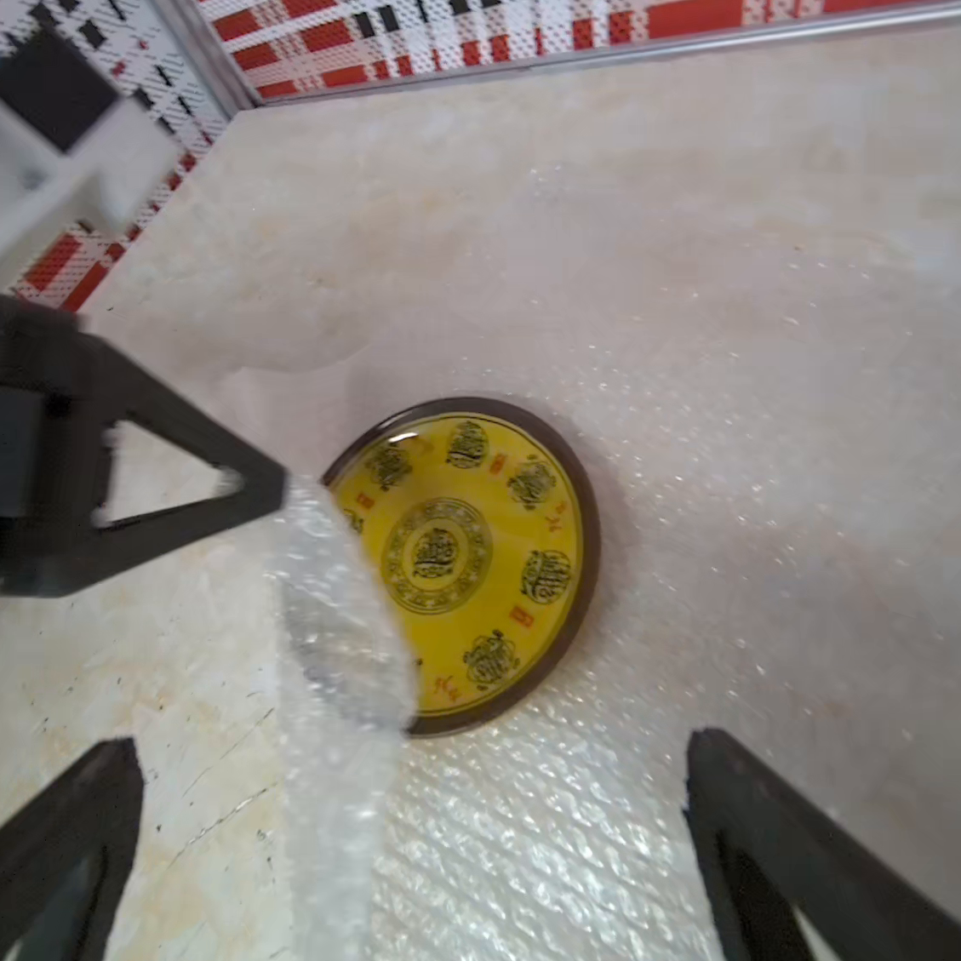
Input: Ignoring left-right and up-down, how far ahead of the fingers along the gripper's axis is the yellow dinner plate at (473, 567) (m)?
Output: About 0.153 meters, forward only.
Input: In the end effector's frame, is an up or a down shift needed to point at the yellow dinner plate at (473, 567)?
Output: It's down.
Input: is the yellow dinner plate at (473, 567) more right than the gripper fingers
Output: Yes.
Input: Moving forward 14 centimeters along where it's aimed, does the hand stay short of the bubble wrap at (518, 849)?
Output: No.
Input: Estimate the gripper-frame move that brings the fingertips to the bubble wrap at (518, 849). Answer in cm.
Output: Move 4.3 centimeters right, 12.3 centimeters down and 6.5 centimeters forward.
